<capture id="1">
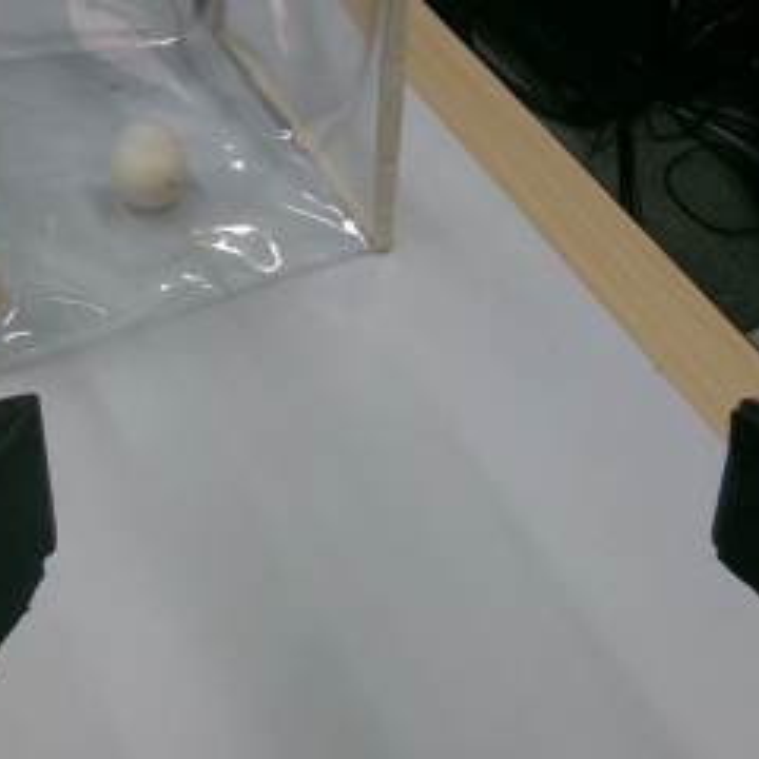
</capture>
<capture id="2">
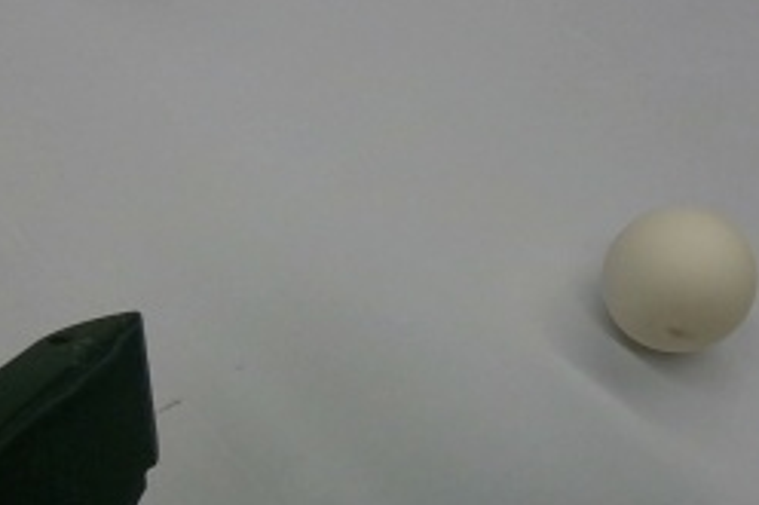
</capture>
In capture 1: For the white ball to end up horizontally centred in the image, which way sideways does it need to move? Right
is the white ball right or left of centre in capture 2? Right
